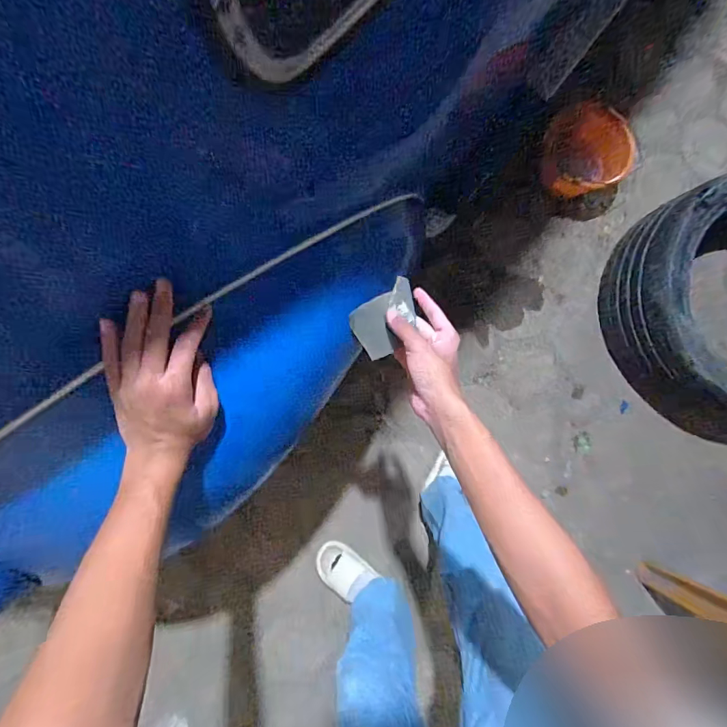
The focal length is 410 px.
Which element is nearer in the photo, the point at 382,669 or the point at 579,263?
the point at 382,669

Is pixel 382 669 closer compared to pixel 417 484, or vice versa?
pixel 382 669

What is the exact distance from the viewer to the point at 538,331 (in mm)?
1251

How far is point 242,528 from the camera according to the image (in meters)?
1.18

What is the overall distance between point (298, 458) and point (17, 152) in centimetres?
90.3

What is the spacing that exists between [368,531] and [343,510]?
96 millimetres

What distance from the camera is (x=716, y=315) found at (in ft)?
4.85

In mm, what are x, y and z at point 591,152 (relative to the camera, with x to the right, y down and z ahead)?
(651, -604, 1159)

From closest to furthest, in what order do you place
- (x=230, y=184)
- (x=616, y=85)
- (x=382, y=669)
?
(x=382, y=669)
(x=230, y=184)
(x=616, y=85)

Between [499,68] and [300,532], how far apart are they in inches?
54.12

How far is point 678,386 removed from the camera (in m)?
1.09

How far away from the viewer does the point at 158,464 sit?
362 mm

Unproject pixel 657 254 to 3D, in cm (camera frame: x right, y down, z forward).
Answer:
(76.6, -28.4, 105.7)

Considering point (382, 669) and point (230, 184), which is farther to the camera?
point (230, 184)

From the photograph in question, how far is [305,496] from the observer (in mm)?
1179

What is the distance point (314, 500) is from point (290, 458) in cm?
13.9

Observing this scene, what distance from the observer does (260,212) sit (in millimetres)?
950

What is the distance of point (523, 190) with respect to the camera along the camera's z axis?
3.905ft

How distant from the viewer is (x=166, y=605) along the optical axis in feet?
3.69

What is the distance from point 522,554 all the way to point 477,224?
1.00m

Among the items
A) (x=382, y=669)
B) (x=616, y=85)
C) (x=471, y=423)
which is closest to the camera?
(x=471, y=423)

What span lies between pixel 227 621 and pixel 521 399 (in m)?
1.07

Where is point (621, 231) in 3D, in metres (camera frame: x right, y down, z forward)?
(0.797, -0.408, 1.253)
